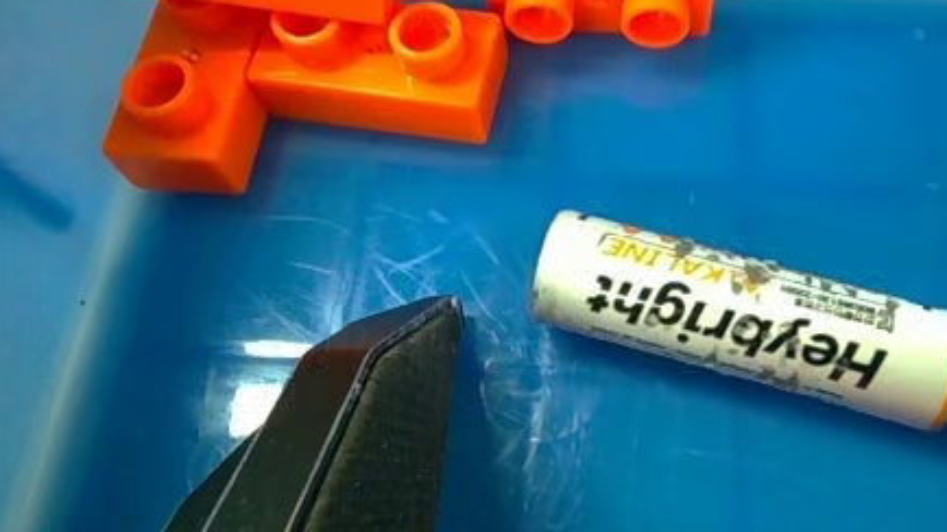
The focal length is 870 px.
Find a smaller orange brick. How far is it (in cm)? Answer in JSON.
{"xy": [422, 75], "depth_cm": 11.1}
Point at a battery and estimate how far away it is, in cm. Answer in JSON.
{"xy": [675, 297], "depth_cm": 9.6}
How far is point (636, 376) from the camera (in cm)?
10.6
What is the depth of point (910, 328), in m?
0.095
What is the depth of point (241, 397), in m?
0.105
